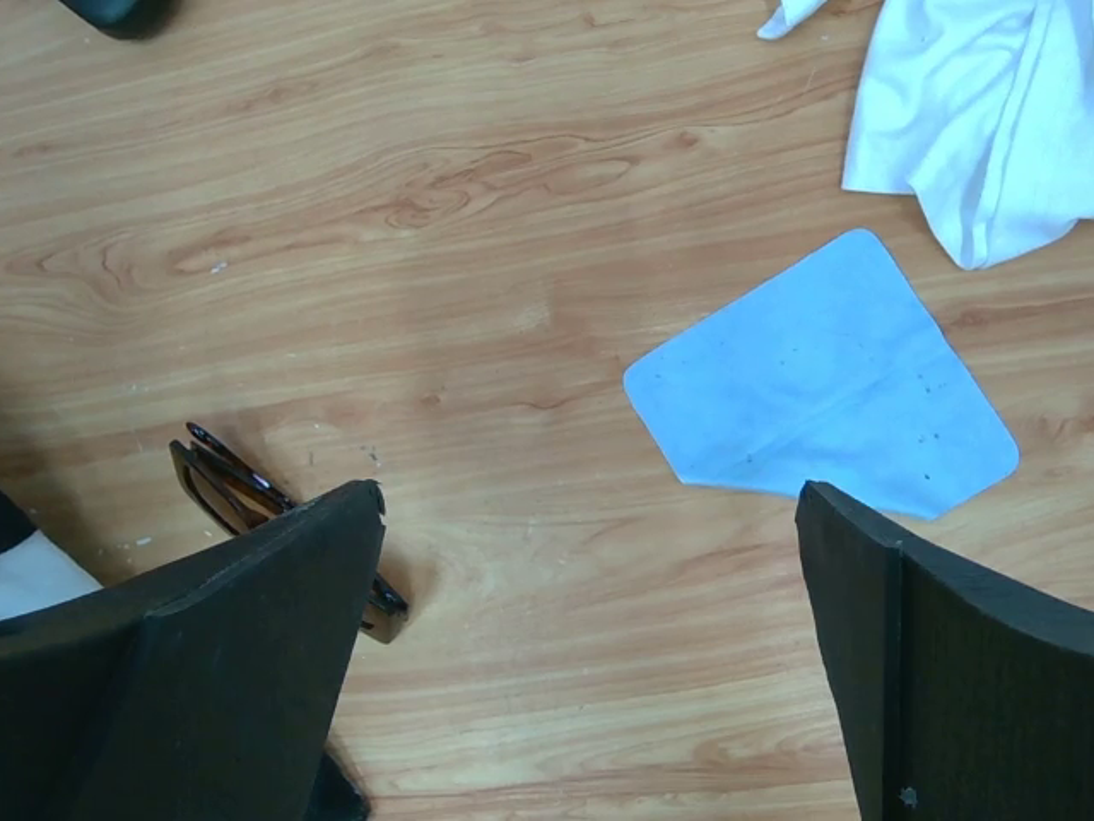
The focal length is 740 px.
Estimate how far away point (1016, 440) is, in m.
0.333
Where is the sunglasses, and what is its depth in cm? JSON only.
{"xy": [241, 486], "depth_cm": 36.6}
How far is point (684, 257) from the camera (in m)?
0.362
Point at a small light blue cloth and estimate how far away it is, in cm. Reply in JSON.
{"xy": [821, 385], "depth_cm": 34.7}
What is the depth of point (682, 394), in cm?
35.6
